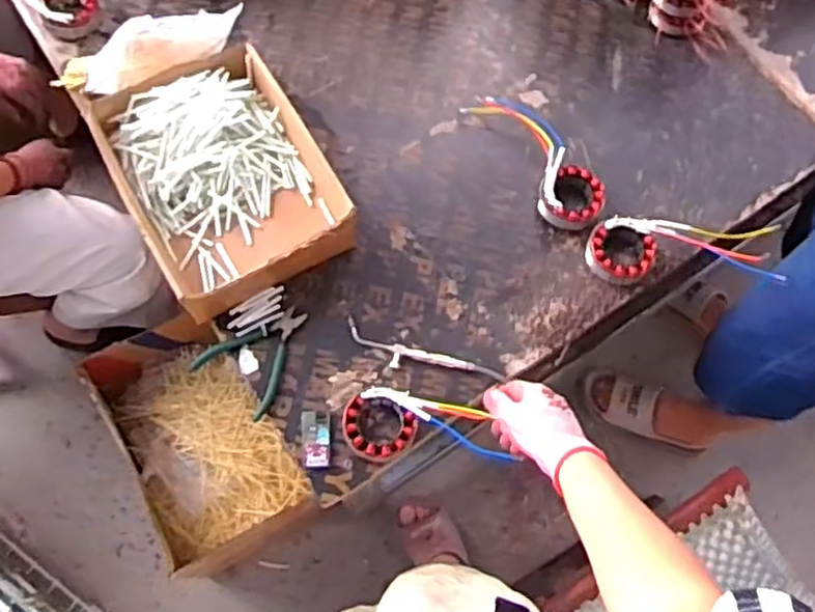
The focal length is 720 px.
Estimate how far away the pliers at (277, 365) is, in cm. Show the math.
Edges: (191, 370), (307, 314)
Actual size parallel to the image plane ≈ 16.3 cm
Size in pixels = √((307 - 191)² + (370 - 314)²) = 129 px
Distance = focal length × actual size / size in pixels = 720 × 16.3 / 129 = 91.0 cm
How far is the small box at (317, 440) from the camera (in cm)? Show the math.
Edges: (313, 411), (316, 469)
Actual size parallel to the image plane ≈ 7.2 cm
Size in pixels = √((316 - 313)² + (469 - 411)²) = 58 px
Distance = focal length × actual size / size in pixels = 720 × 7.2 / 58 = 89.4 cm
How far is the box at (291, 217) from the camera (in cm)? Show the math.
Edges: (173, 67), (282, 282)
Actual size parallel to the image plane ≈ 32.7 cm
Size in pixels = √((282 - 173)² + (282 - 67)²) = 241 px
Distance = focal length × actual size / size in pixels = 720 × 32.7 / 241 = 97.7 cm
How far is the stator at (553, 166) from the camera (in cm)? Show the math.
Edges: (488, 96), (590, 226)
Actual size parallel to the image plane ≈ 23.6 cm
Size in pixels = √((590 - 488)² + (226 - 96)²) = 165 px
Distance = focal length × actual size / size in pixels = 720 × 23.6 / 165 = 103.0 cm
